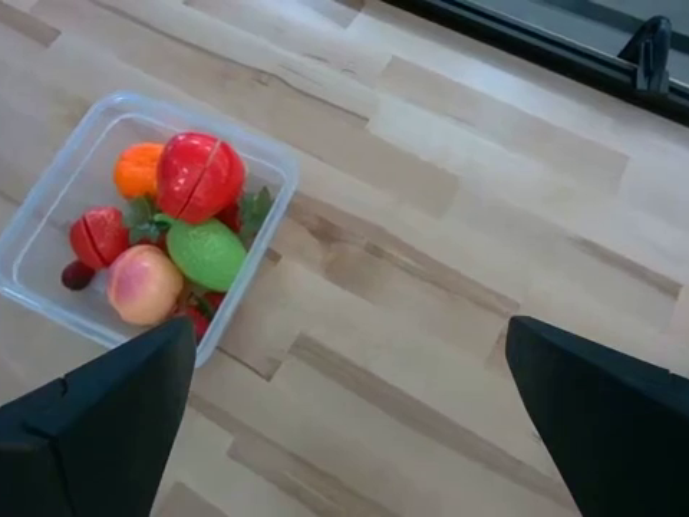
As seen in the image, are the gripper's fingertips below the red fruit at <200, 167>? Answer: Yes
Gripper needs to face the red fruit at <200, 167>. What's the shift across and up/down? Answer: Left: 0.091 metres, then up: 0.003 metres
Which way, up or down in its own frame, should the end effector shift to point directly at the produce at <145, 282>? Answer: Down
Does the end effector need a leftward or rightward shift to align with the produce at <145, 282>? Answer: Left
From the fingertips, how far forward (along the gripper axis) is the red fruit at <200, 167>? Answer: 0.212 metres
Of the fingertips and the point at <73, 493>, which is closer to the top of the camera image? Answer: The fingertips
